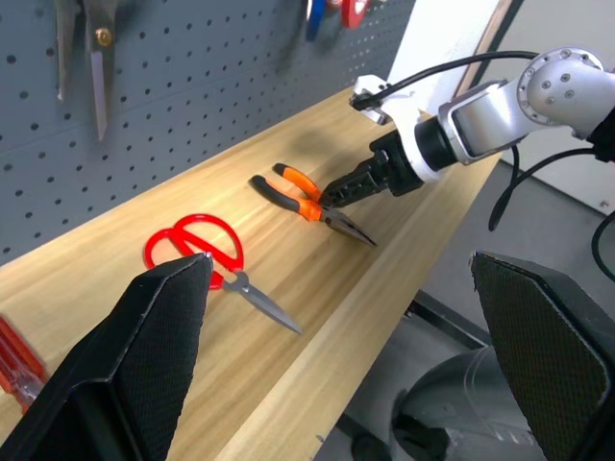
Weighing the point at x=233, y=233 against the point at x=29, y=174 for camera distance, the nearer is the point at x=29, y=174.
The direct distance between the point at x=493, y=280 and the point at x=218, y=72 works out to 14.7 in.
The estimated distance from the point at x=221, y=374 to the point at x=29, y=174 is 8.3 in.
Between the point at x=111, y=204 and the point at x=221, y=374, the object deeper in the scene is the point at x=111, y=204.
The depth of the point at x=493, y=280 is 3.7 in.
